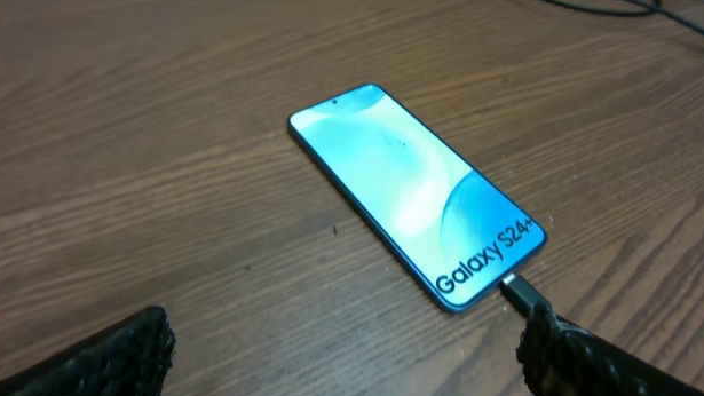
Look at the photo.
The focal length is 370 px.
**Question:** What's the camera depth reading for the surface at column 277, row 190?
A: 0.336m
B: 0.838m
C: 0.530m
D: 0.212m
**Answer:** D

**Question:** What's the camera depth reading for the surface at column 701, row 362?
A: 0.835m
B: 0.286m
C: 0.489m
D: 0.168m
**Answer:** D

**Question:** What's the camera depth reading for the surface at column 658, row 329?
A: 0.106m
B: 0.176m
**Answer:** B

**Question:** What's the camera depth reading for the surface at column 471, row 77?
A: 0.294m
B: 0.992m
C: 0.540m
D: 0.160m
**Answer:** A

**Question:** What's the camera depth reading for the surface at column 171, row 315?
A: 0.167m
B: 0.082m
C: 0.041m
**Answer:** A

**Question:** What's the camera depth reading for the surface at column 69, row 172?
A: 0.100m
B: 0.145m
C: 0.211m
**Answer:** C

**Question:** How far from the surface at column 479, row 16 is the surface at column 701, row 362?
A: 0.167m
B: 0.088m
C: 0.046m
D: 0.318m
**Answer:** D

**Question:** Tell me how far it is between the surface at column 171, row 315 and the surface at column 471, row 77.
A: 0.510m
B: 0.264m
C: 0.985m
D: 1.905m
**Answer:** B

